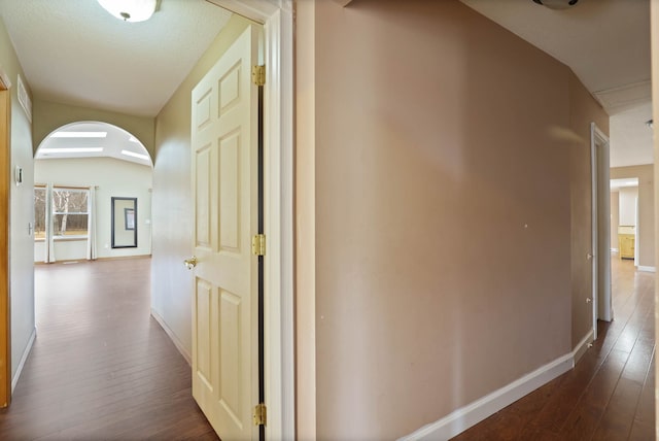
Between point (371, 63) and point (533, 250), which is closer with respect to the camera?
point (371, 63)

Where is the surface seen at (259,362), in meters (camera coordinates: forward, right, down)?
(1.40, -0.31, 0.64)

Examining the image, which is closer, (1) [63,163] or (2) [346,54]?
(2) [346,54]

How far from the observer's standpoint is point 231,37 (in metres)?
2.03

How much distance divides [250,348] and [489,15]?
2.32 meters

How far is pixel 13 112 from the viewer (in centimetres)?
222

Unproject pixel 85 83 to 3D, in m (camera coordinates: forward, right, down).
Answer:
(2.88, -2.26, -1.27)

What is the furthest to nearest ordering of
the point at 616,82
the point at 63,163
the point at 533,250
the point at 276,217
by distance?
the point at 63,163
the point at 616,82
the point at 533,250
the point at 276,217

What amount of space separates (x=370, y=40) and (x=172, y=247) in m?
2.65

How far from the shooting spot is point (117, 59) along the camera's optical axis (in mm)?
2473

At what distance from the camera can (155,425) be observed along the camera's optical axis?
1839mm

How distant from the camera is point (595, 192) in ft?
10.3

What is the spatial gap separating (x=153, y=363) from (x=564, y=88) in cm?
407

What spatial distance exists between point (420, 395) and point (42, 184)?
33.7 feet

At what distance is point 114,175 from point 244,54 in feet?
31.5

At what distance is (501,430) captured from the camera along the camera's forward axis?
177cm

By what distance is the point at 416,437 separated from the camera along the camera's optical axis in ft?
5.14

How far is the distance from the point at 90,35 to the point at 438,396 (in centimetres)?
320

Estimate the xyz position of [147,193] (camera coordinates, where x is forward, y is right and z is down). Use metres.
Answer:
(9.62, -5.64, -0.85)

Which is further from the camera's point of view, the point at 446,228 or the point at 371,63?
the point at 446,228

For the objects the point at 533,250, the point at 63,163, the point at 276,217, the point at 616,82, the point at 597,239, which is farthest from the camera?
the point at 63,163

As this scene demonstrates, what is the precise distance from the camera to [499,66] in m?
1.98

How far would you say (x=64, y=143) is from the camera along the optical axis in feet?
21.7
